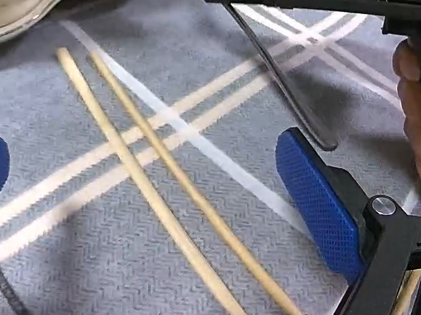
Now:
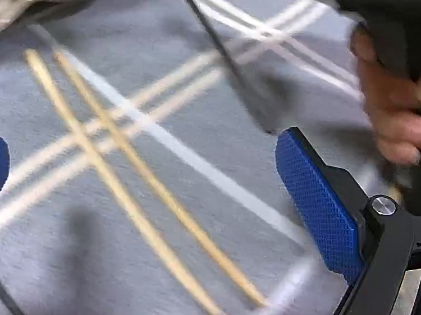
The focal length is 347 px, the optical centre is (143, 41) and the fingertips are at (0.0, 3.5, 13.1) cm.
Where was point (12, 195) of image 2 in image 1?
[38, 208]
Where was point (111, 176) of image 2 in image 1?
[150, 190]
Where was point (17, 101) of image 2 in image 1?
[46, 104]
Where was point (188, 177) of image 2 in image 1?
[233, 193]
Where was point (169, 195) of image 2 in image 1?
[212, 212]
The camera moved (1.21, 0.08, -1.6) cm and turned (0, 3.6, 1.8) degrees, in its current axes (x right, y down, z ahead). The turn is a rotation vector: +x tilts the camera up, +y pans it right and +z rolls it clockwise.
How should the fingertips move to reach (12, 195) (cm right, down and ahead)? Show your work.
Same point in image 1: (38, 208)
Lens distortion: significant, but it mostly cancels in the depth
With the camera's turn undone = (38, 208) rotated by (0, -3.6, -1.8) degrees = (19, 215)
Disparity in y = 215 − 195 = 20 px
Pixels from centre = 215 − 41 = 174 px
Depth = (focal length × move down − pixels from centre × move ahead) ÷ disparity = (347 × 0.08 − 174 × (-1.6)) ÷ 20 = (27.76 − (-278.4)) ÷ 20 = 306.16 ÷ 20 = 15.3 cm
Right of the camera ≈ -6.6 cm
Down from the camera ≈ 7.8 cm
Offset = (right, down, depth) − fingertips = (-6.6, 7.8, 15.3) − (0.0, 3.5, 13.1) = (-6.6, 4.3, 2.2) cm
Is that point where the fingertips would close? no
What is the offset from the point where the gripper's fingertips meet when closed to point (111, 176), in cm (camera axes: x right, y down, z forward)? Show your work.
Same point in image 1: (150, 190)
Lens distortion: too large to triangulate
Depth ≈ 16.2 cm
Right of the camera ≈ -1.6 cm
Down from the camera ≈ 6.7 cm
Offset = (right, down, depth) − fingertips = (-1.6, 6.7, 16.2) − (0.0, 3.5, 13.1) = (-1.6, 3.2, 3.1) cm
Is that point where the fingertips would close? no
